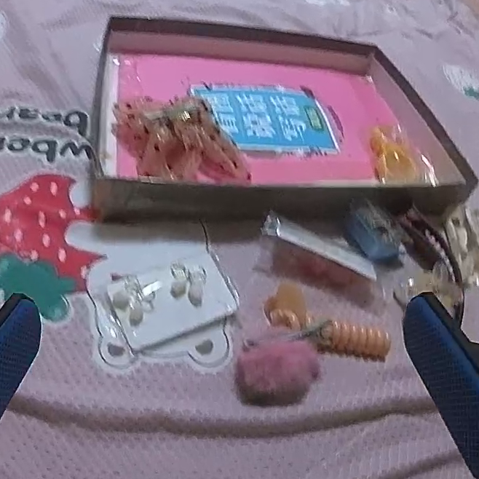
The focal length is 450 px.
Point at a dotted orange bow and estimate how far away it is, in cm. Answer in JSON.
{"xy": [176, 143], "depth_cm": 31.2}
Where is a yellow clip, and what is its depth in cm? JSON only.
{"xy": [391, 152], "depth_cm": 37.0}
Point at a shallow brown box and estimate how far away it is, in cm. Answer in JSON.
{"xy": [279, 194], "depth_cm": 28.9}
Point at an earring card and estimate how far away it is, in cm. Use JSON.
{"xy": [164, 295], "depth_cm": 24.0}
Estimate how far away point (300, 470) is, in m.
0.187
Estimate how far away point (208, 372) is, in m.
0.219
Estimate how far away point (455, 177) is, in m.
0.361
